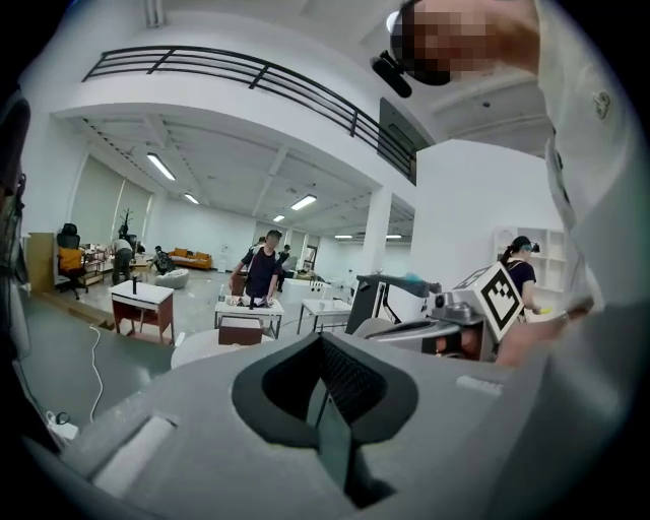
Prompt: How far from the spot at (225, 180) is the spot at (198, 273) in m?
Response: 3.56

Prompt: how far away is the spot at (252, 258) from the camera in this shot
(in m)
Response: 1.93

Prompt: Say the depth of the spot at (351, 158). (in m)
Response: 1.77

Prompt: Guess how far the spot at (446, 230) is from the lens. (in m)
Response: 2.03

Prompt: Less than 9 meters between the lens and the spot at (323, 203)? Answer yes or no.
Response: yes

